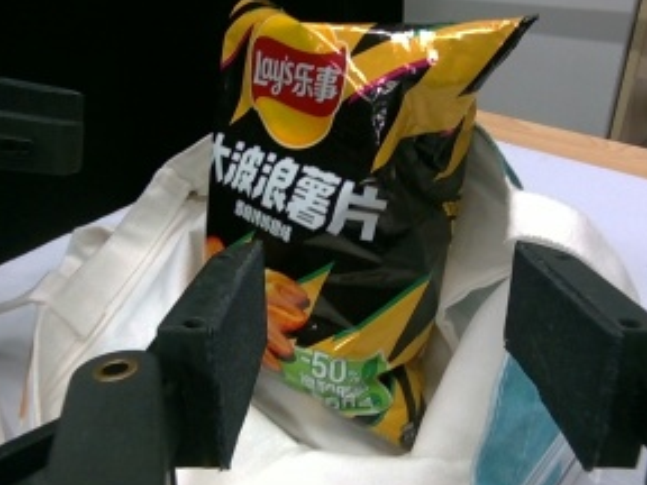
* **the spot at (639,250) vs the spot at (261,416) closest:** The spot at (261,416)
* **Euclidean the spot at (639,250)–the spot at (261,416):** 11 in
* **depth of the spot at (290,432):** 10 in
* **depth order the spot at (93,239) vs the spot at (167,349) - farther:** The spot at (93,239)
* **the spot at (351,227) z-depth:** 8 in
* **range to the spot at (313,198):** 8 in
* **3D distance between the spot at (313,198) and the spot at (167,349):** 5 in
